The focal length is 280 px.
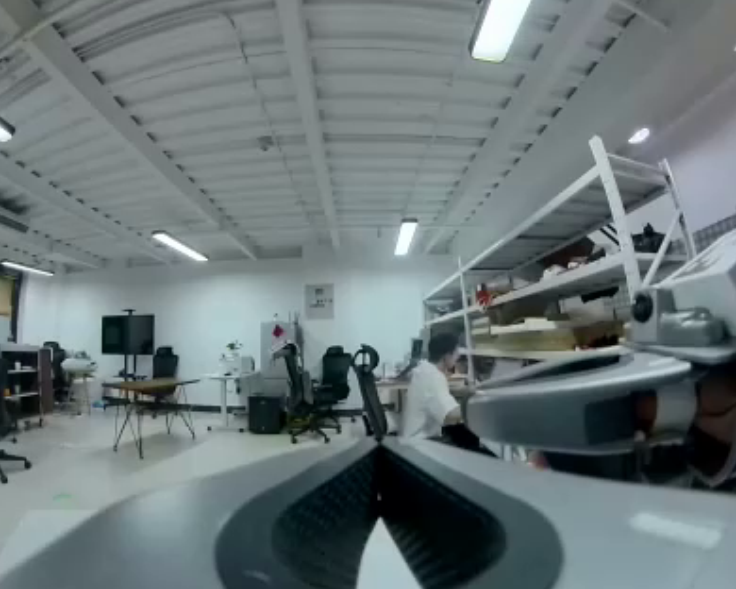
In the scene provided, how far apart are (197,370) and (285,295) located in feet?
6.381

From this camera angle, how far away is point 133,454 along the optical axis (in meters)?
2.143

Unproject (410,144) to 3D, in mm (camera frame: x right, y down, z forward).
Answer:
(386, -1368, 2424)

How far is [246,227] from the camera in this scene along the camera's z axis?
3.927 metres

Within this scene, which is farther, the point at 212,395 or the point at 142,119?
the point at 212,395

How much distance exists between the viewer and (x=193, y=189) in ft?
8.956

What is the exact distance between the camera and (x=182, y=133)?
197.6 cm

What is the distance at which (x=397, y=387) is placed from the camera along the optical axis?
258.4 cm

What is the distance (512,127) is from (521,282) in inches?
61.45

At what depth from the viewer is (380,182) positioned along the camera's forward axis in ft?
10.015

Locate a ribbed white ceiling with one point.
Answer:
(231, 12)

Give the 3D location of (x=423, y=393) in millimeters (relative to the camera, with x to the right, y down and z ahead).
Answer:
(295, 525, 1449)

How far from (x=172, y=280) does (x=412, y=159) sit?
4431mm

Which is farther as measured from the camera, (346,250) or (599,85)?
(346,250)

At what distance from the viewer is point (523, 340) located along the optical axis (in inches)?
68.62

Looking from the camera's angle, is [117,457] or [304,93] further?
[117,457]

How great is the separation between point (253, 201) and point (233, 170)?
0.664 m

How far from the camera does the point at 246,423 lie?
352.1 cm
